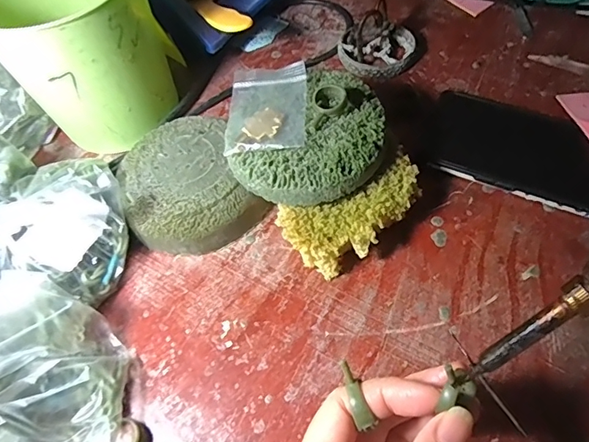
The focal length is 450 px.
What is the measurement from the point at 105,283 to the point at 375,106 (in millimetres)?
209

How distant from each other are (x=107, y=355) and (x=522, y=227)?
27.9cm

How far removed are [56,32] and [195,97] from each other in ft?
0.44

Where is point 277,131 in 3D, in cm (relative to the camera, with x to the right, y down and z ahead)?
(-1.0, -5.6, 28.4)

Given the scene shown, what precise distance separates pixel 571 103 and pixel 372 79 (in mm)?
162

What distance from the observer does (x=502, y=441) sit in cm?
23.3

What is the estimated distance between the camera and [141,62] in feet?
1.10

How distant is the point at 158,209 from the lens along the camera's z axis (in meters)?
0.30

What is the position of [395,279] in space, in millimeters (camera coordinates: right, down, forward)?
(66, 38, 292)

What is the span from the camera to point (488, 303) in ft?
0.90

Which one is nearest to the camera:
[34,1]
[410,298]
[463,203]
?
[410,298]

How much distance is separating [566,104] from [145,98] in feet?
1.07

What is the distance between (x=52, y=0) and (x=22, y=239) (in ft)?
0.65

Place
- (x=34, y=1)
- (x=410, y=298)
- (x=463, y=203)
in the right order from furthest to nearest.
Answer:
(x=34, y=1), (x=463, y=203), (x=410, y=298)

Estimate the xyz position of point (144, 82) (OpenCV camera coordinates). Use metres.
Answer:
(-0.111, -0.103, 0.347)

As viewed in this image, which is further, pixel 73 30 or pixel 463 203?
pixel 463 203

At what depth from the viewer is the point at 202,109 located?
395 millimetres

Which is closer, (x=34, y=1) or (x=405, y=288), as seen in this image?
(x=405, y=288)

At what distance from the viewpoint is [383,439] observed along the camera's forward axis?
222 millimetres

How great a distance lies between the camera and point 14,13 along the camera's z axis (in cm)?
34.8

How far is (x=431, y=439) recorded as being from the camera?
0.590 ft

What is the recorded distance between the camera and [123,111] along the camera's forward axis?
348 millimetres
